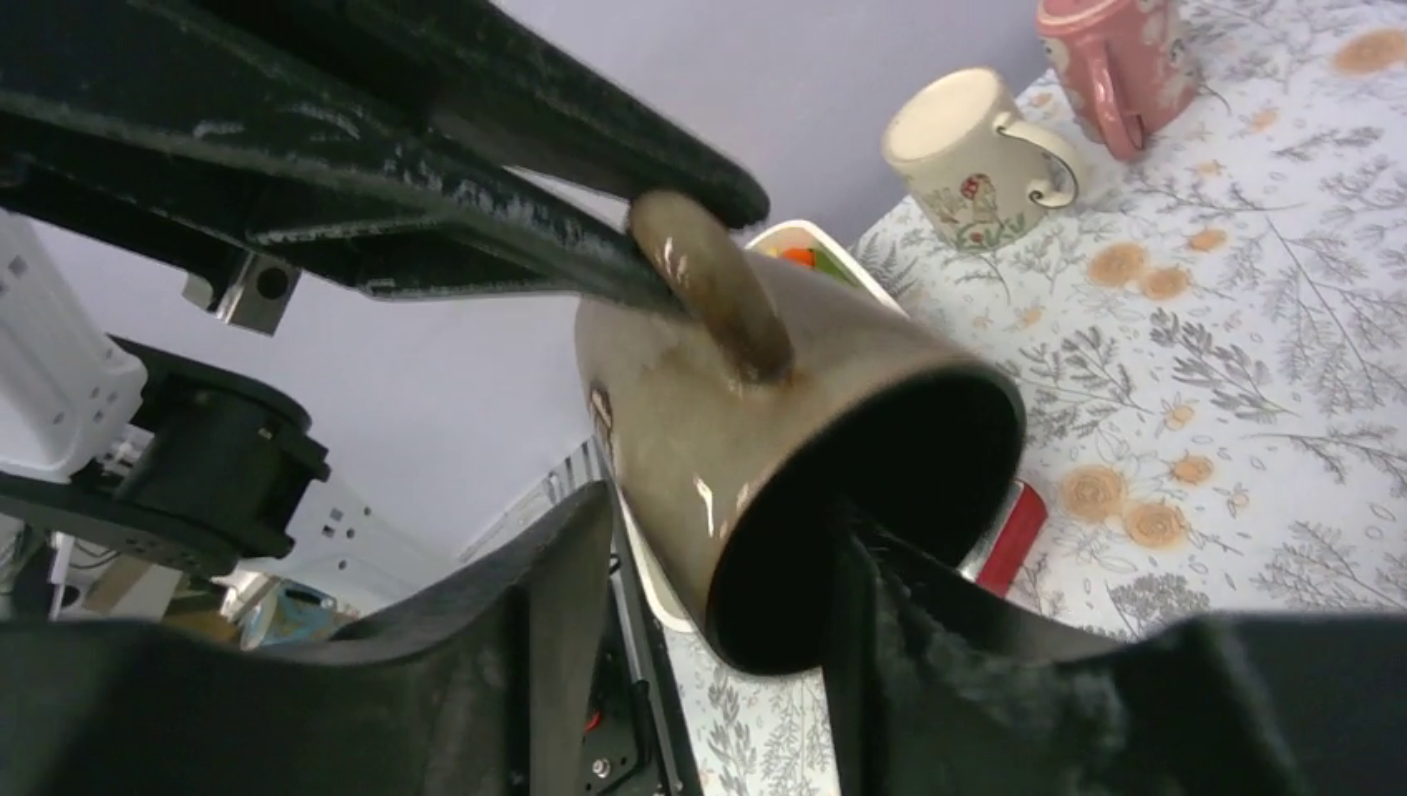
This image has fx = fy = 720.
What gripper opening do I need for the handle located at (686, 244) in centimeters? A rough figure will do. 1 centimetre
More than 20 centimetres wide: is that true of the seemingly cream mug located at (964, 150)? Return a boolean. false
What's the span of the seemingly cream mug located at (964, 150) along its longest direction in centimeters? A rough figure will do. 14 centimetres
